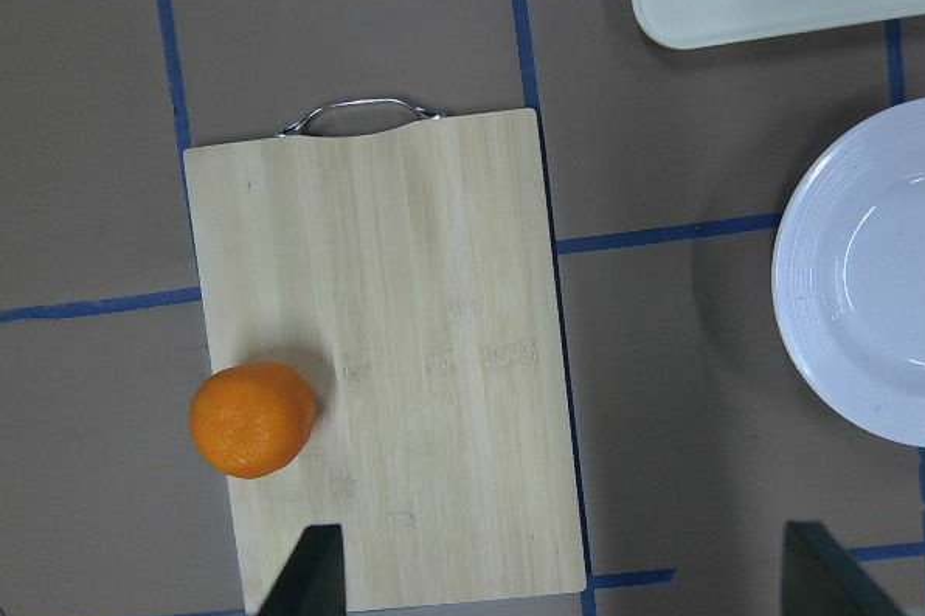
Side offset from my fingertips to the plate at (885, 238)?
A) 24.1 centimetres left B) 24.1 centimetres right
B)
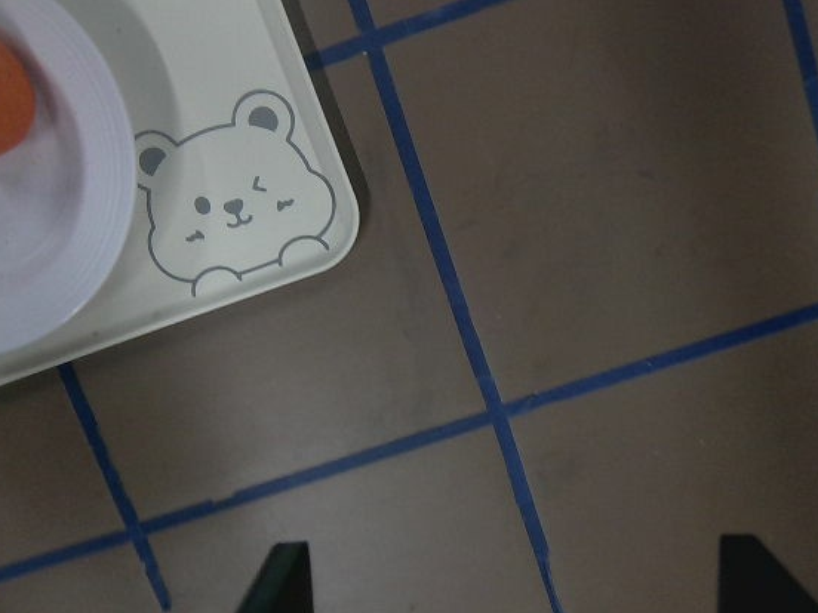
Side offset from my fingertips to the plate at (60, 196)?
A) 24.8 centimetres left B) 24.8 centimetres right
A)
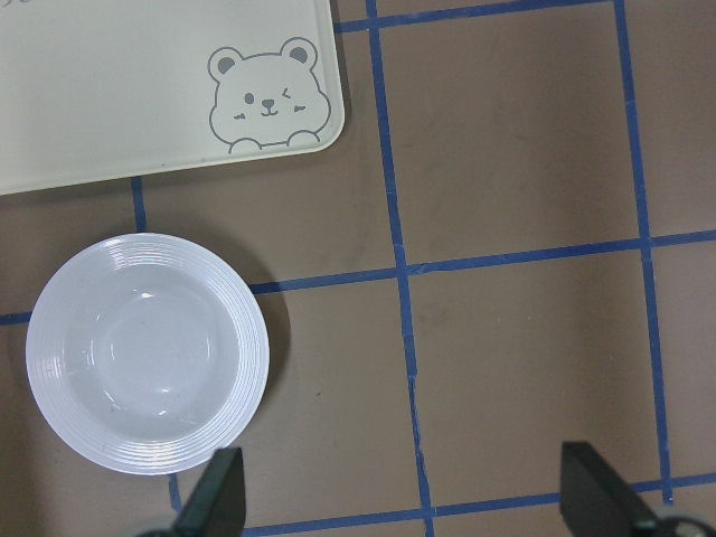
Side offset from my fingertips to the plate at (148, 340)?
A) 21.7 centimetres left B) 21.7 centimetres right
A)
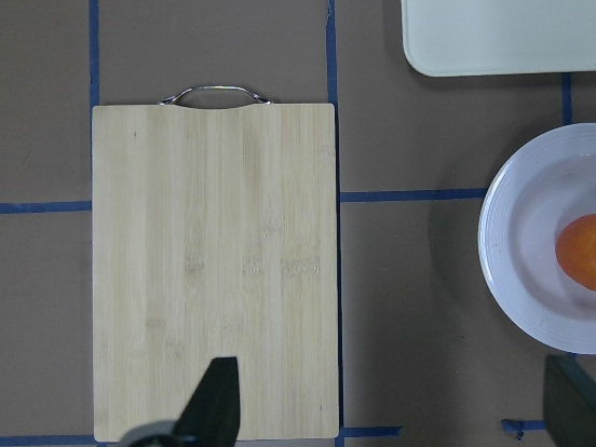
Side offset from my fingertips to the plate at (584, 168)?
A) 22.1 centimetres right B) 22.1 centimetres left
A)
